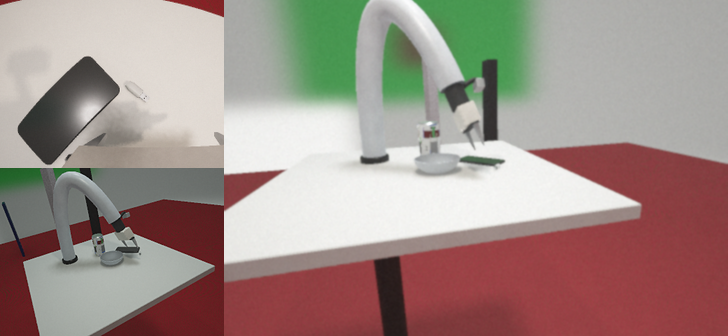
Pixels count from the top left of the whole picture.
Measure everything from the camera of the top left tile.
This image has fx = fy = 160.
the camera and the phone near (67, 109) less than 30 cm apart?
yes
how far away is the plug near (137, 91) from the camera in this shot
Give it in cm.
20 cm
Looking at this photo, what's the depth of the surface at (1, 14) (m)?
0.23 m
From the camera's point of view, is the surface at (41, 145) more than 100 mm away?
yes
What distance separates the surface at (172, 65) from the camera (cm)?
23 cm
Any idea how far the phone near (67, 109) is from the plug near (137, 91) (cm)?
9 cm
